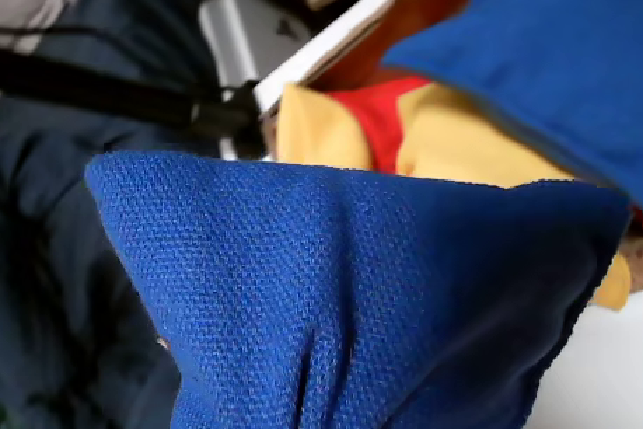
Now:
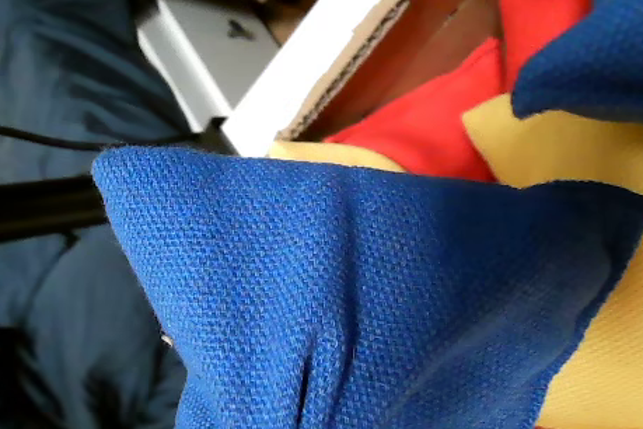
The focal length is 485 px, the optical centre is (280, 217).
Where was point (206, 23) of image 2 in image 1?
[261, 15]
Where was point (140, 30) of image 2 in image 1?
[203, 5]
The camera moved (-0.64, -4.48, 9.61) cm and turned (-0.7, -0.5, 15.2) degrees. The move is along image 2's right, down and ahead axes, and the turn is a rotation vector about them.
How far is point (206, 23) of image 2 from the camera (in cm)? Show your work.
Match in image 1: (261, 15)
Lens distortion: small
Without the rotation = (261, 15) rotated by (0.7, 0.5, -15.2) degrees = (212, 20)
Disparity in x = 212 − 206 = 6 px, too small to triangulate
Depth ≈ 76.9 cm
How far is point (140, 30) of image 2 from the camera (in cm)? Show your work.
Match in image 1: (203, 5)
Lens distortion: small
Without the rotation = (203, 5) rotated by (0.7, 0.5, -15.2) degrees = (153, 26)
Disparity in x = 153 − 140 = 13 px
Pixels from centre = 153 − 280 = -127 px
Depth = (focal length × move right − pixels from centre × move ahead) / disparity = (485 × (-0.64) − (-127) × 9.61) / 13 = (-310.4 − (-1220.47)) / 13 = 910.07 / 13 = 70.0 cm
